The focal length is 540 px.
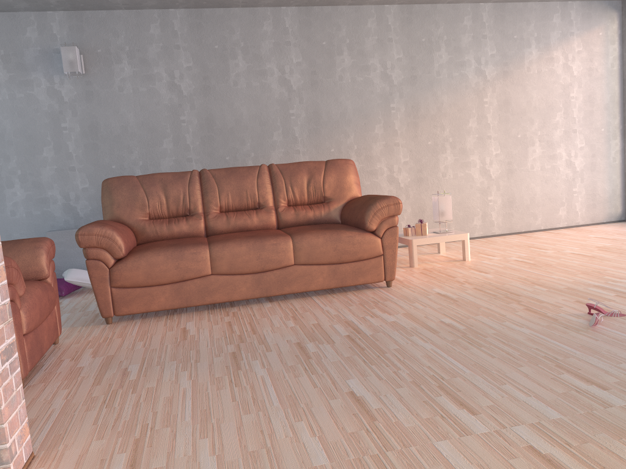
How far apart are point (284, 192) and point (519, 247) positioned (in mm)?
2369

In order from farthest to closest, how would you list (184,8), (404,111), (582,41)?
(582,41), (404,111), (184,8)

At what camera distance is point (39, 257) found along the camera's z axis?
2.96 metres

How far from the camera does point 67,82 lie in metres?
4.88

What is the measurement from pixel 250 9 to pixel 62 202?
2.52 metres

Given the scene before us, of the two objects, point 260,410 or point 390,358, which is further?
point 390,358

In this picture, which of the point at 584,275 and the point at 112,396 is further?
the point at 584,275

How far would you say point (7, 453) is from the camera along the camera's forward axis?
63.3 inches

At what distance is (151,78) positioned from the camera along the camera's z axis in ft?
16.5

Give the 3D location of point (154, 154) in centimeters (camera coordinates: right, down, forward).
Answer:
(-149, -75, 510)

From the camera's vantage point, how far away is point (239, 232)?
4135mm

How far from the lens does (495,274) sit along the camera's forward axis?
403 cm

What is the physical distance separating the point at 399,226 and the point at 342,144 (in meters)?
1.05

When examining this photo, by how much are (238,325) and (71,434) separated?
1352mm

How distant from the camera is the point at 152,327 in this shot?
3349 millimetres

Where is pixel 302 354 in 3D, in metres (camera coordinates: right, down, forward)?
(-0.05, 0.58, 2.61)

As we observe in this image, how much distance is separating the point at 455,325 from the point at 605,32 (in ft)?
15.9

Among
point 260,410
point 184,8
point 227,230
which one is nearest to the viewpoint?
point 260,410

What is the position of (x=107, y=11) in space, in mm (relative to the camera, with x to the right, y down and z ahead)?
(-1853, -2019, 4899)

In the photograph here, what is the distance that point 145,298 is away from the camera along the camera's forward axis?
138 inches

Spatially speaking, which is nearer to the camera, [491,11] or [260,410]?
[260,410]

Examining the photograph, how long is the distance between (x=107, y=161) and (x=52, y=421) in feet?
11.1

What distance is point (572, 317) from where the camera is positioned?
111 inches
